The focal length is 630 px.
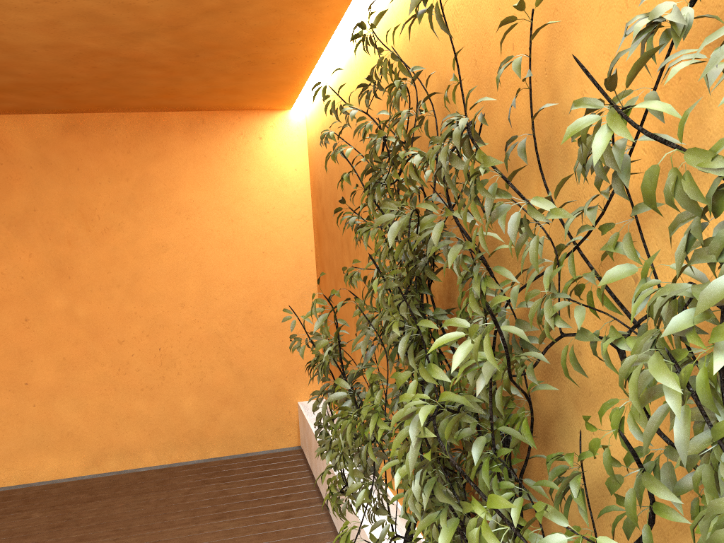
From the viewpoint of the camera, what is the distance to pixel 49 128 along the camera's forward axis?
5082mm

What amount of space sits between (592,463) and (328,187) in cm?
347

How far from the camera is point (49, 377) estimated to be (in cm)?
516

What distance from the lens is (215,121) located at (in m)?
5.38

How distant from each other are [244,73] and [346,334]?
6.34ft

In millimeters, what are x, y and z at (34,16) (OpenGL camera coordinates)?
(-1565, 1217, -2995)

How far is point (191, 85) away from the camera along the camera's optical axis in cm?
446

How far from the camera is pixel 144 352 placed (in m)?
5.32

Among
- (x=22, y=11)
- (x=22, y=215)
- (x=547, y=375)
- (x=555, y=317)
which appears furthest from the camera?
(x=22, y=215)

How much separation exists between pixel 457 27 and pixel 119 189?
12.7ft

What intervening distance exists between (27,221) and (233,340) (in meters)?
1.92

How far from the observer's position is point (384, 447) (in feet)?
8.44

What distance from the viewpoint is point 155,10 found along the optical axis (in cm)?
301

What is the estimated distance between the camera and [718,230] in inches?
32.8

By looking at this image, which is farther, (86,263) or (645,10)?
(86,263)

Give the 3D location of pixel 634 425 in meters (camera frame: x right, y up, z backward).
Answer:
(0.49, -0.28, -1.12)

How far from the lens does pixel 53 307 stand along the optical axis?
514 cm

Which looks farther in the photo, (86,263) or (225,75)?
(86,263)

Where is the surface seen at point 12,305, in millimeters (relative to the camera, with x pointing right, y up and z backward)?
(-2829, -272, -5074)

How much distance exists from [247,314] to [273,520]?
190cm

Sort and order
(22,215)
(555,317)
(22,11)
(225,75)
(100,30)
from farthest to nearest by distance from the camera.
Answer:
1. (22,215)
2. (225,75)
3. (100,30)
4. (22,11)
5. (555,317)

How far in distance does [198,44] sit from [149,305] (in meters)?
2.51

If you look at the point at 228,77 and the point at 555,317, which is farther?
the point at 228,77
